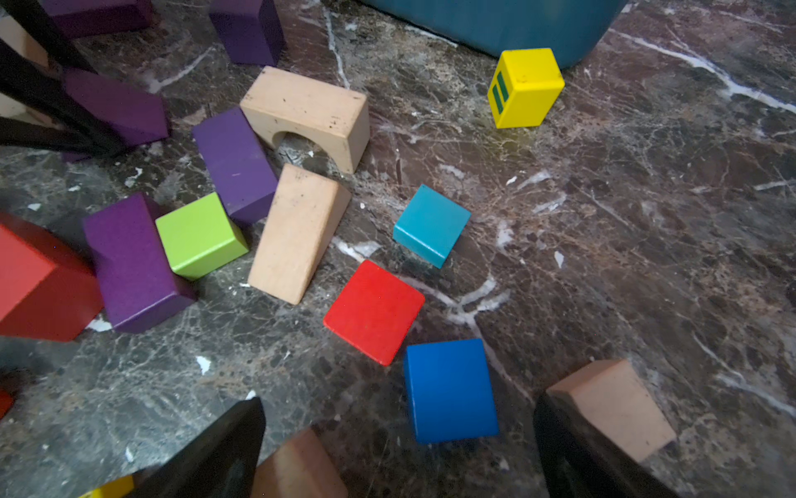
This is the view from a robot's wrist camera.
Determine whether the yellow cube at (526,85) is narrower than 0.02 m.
No
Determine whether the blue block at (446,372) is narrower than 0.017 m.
No
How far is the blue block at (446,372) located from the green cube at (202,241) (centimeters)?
Around 12.3 cm
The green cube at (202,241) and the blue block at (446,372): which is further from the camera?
The green cube
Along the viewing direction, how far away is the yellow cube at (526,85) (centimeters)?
Around 15.3 cm
